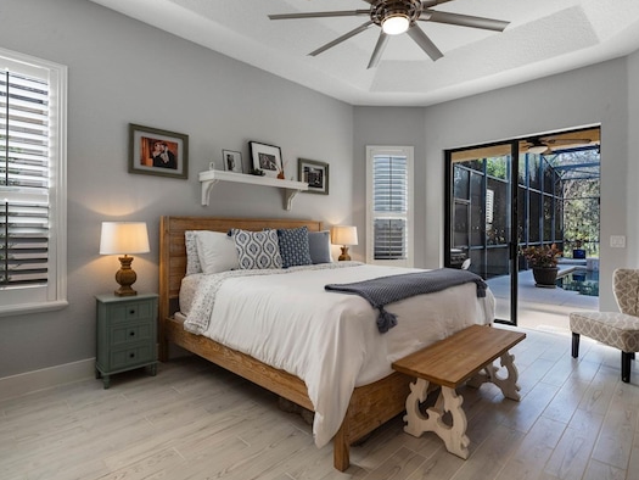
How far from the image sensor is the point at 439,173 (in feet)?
16.6

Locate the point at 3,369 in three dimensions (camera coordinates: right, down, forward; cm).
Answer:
(-217, 89, 249)

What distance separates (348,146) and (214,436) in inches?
159

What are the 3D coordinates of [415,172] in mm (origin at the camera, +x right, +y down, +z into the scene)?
(1377, -966, 5184)

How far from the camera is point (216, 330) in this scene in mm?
2568

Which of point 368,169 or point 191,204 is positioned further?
point 368,169

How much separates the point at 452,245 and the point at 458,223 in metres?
0.33

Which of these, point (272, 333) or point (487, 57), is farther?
point (487, 57)

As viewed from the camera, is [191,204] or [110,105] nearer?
[110,105]

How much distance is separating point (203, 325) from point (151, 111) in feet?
6.38

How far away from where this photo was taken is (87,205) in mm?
2858

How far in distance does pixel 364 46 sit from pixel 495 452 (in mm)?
3839

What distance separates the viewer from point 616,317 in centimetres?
310

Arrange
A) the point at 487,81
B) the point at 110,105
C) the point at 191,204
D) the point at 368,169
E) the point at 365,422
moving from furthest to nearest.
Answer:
1. the point at 368,169
2. the point at 487,81
3. the point at 191,204
4. the point at 110,105
5. the point at 365,422

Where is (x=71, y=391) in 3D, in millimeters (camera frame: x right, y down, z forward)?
(-1790, 1093, 2615)

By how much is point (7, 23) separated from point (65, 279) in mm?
1811

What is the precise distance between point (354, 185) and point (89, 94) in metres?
3.33

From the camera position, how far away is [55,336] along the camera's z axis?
271cm

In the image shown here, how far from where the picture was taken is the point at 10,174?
252 centimetres

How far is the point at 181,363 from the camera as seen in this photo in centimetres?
319

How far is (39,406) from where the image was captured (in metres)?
2.40

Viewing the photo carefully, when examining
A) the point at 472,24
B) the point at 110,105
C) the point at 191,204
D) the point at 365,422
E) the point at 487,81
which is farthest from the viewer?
the point at 487,81

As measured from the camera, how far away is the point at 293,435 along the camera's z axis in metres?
2.08
